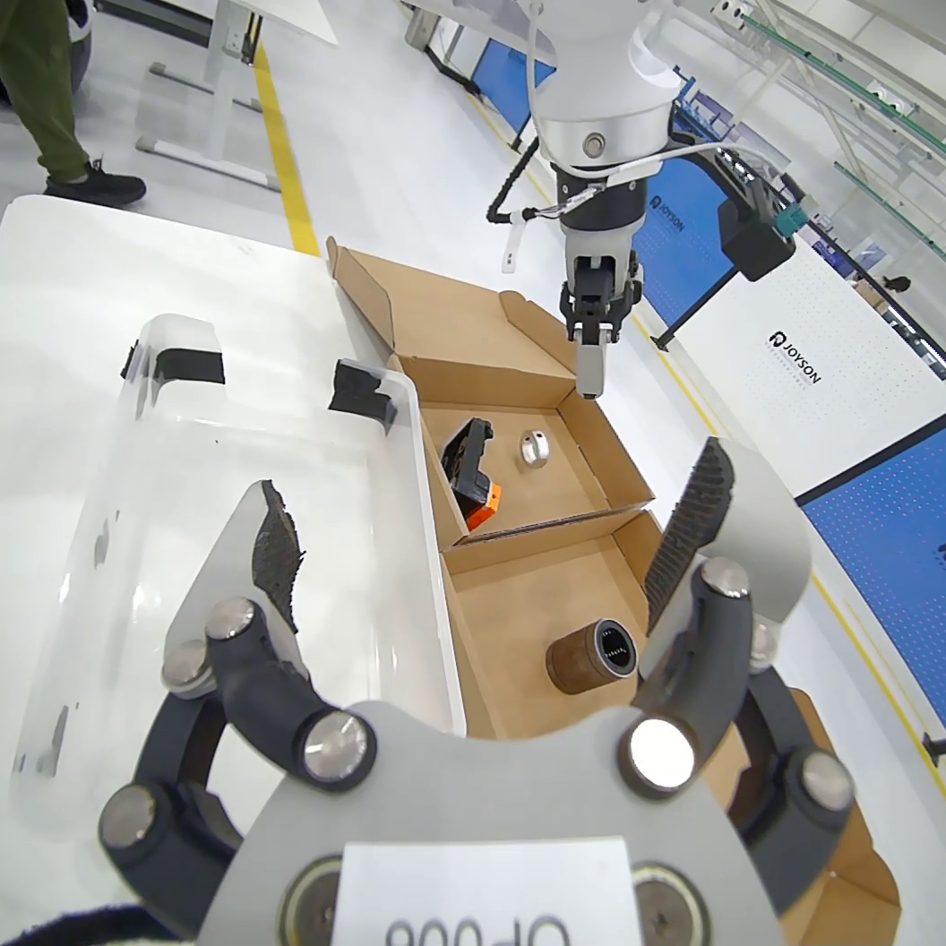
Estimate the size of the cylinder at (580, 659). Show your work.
True size ≈ 8.3 cm
Edges: (548, 670), (634, 642)
Size in pixels = sqrt((634 - 548)^2 + (670 - 642)^2) = 90 px
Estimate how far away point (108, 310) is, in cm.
37.6
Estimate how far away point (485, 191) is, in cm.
288.4
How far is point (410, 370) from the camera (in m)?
0.48
